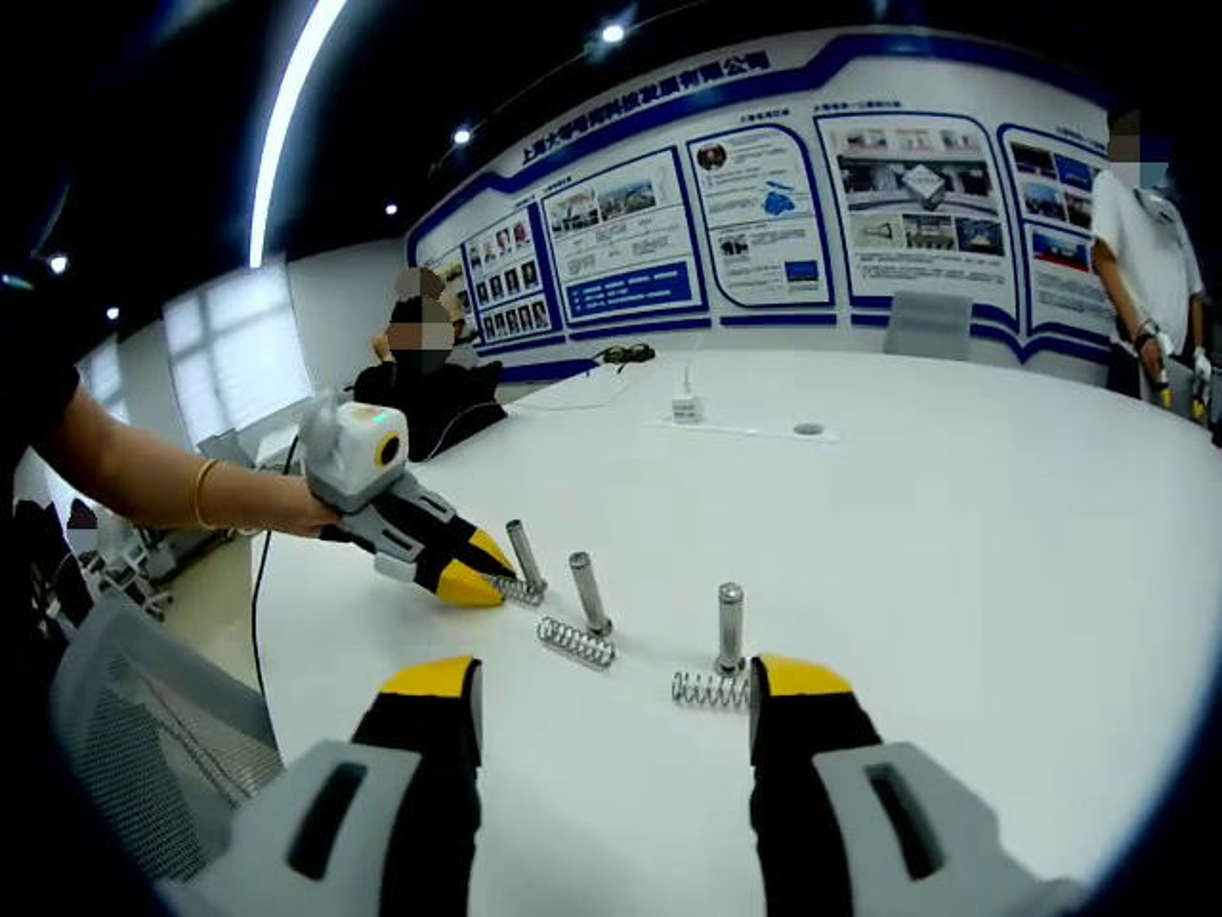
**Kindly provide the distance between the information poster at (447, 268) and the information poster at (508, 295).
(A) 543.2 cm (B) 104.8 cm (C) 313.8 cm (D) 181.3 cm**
B

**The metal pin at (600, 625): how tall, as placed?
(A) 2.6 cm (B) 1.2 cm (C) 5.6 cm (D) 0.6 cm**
C

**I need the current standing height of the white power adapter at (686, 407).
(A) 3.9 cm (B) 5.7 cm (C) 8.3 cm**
A

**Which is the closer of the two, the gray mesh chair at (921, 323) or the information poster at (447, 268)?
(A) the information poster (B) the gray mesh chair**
B

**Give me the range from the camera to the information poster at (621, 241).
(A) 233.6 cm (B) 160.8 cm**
A

